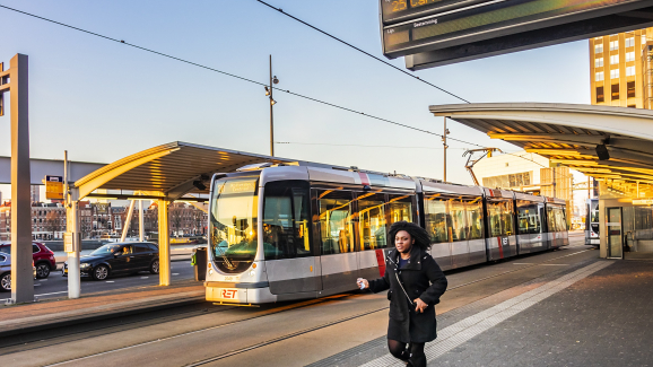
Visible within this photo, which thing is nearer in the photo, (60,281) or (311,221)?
(311,221)

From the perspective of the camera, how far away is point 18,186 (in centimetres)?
1357

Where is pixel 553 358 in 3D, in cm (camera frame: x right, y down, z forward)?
(283, 219, 668)

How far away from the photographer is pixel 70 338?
390 inches

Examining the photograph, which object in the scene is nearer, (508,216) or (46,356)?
(46,356)

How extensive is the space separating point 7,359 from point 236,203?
485 centimetres

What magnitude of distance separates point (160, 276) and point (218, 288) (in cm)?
637

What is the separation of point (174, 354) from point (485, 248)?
52.2ft

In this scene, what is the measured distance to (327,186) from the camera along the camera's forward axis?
12.7 metres

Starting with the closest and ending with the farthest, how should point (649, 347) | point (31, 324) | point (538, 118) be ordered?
point (649, 347), point (538, 118), point (31, 324)

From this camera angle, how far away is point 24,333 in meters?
10.0

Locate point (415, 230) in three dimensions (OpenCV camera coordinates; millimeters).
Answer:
(877, 469, 5323)

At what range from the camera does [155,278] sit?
2203 cm

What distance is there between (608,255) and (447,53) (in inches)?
713

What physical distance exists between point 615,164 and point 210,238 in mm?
10941

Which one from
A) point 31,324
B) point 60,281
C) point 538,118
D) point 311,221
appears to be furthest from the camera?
point 60,281

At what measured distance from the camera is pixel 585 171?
1819cm

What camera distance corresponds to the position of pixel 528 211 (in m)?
26.5

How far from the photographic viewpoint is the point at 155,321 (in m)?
11.4

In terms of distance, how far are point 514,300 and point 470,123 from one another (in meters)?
4.22

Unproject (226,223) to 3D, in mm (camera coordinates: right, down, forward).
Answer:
(-2120, 843, 11574)

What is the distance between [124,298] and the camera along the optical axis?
45.2 feet

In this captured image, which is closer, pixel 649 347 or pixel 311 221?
pixel 649 347
